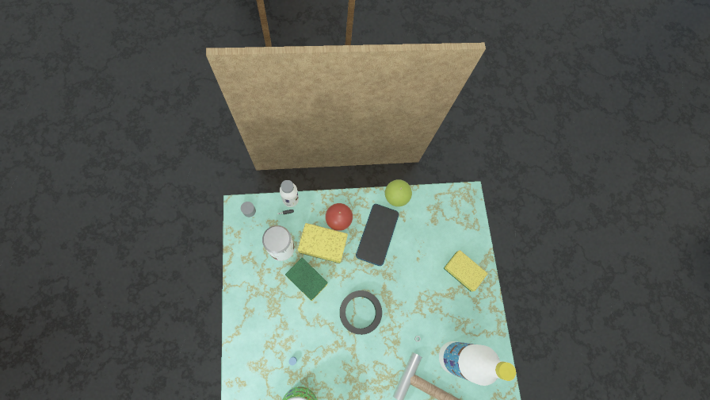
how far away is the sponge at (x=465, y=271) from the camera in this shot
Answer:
40.3 inches
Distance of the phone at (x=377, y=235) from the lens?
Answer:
41.4 inches
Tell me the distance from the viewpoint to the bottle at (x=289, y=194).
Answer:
38.6 inches
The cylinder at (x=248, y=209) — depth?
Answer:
40.3 inches
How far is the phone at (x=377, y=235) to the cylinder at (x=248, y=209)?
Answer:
13.4 inches
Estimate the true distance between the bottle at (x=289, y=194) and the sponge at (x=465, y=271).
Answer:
19.2 inches
